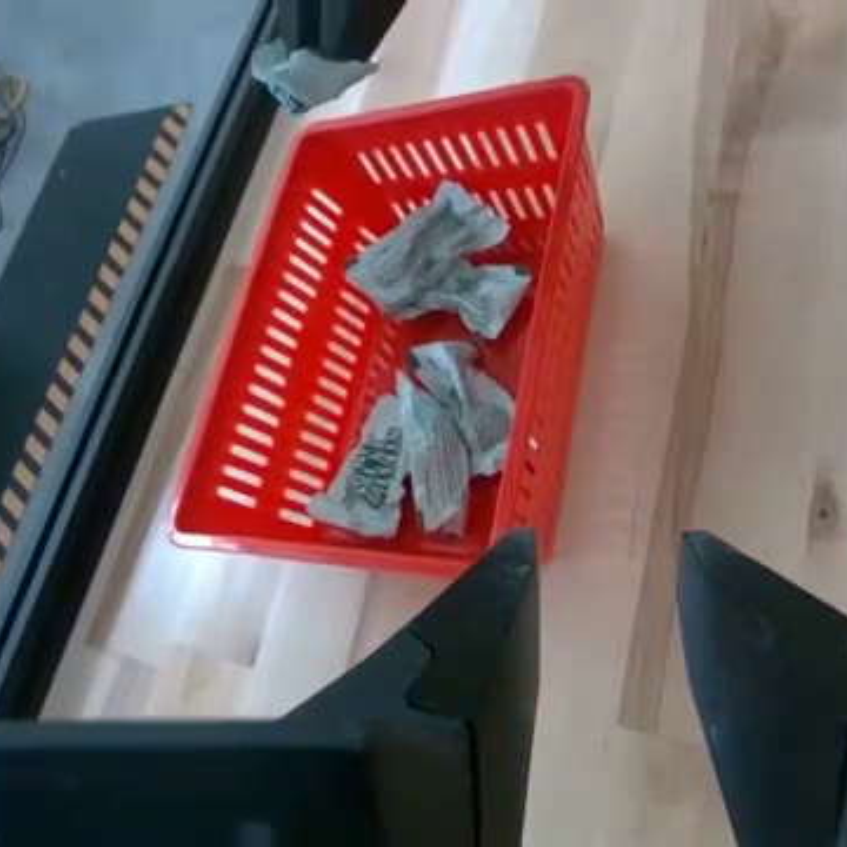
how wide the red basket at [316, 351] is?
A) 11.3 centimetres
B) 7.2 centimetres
A)
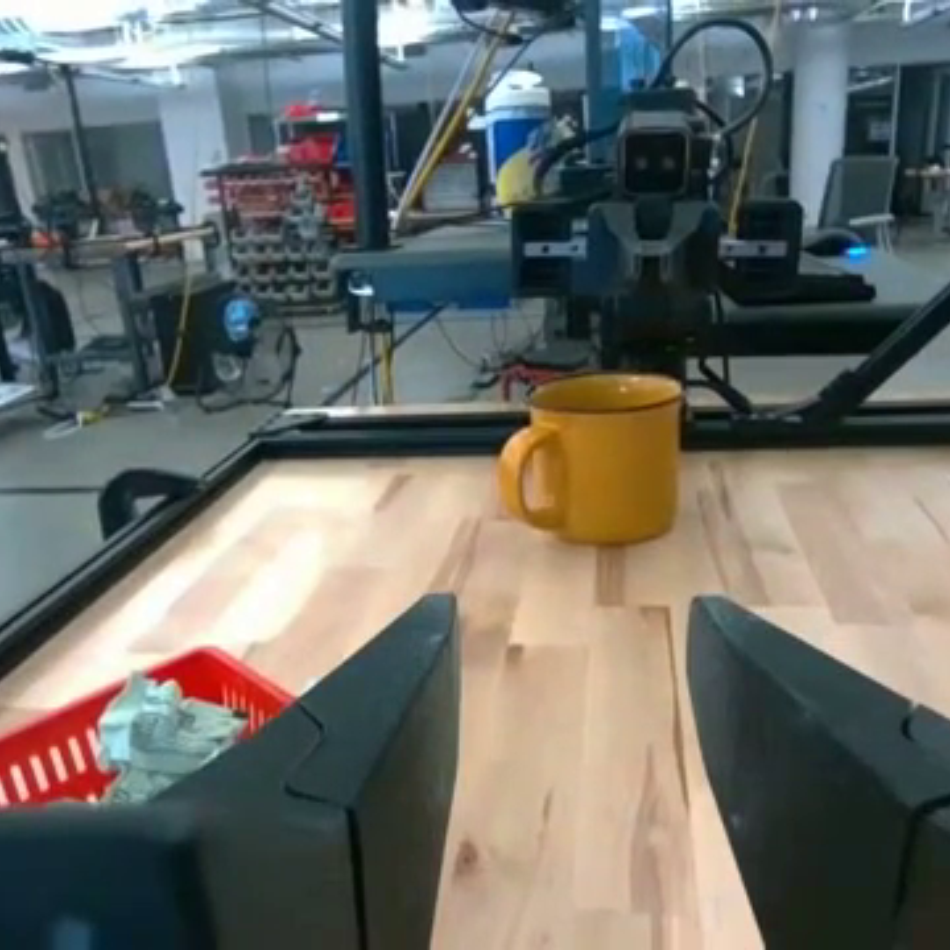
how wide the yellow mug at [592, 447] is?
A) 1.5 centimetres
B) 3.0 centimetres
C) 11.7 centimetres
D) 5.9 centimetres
C)
